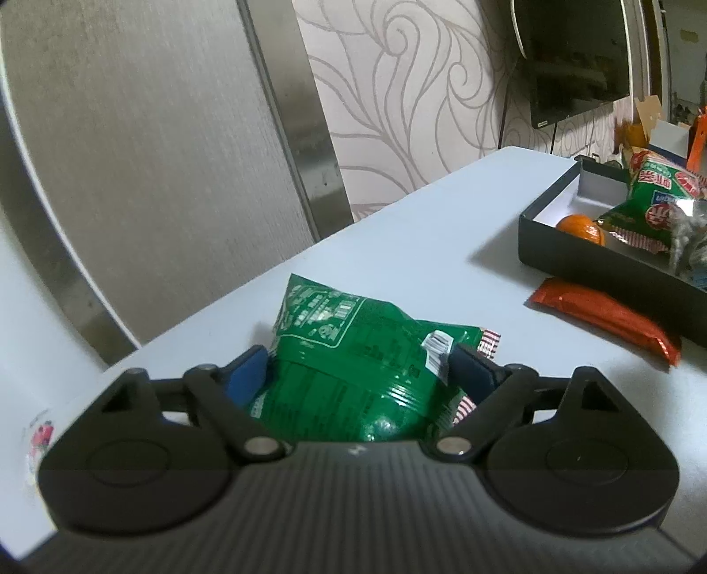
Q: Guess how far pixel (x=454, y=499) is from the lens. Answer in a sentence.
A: Relative to the camera, pixel (x=454, y=499) sits at a depth of 46 mm.
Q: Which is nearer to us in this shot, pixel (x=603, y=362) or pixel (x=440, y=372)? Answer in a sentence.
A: For pixel (x=603, y=362) versus pixel (x=440, y=372), closer to the camera is pixel (x=440, y=372).
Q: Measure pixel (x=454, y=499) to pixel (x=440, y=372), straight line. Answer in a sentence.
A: The direct distance between pixel (x=454, y=499) and pixel (x=440, y=372) works out to 87 mm.
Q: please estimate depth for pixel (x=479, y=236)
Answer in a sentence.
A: In this image, the depth of pixel (x=479, y=236) is roughly 287 mm.
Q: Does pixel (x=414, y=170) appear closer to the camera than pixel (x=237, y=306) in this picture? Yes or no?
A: no
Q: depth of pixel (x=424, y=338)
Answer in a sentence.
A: The z-distance from the camera to pixel (x=424, y=338) is 142 mm.
